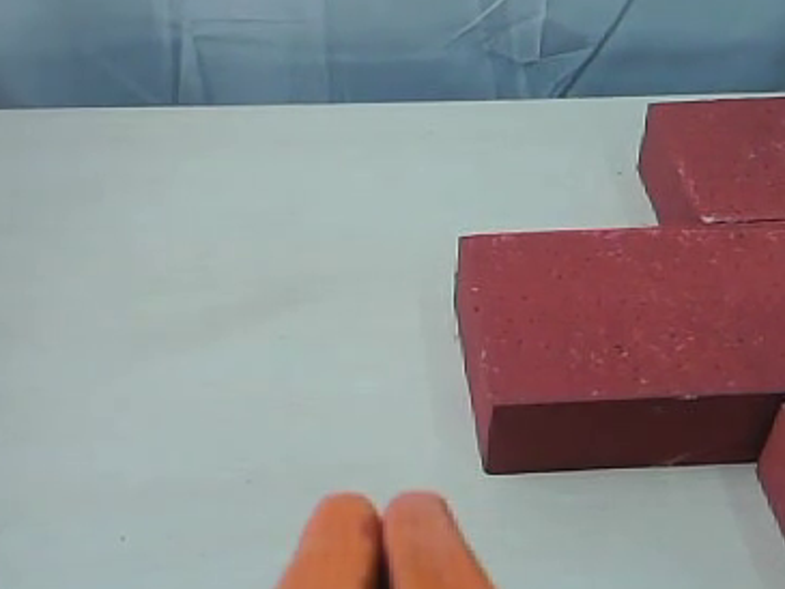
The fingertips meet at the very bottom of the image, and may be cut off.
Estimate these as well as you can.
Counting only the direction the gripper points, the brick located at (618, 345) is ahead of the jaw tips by 352 mm.
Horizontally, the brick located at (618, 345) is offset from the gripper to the right.
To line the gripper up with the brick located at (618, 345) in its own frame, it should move 114 mm to the right and 122 mm down.
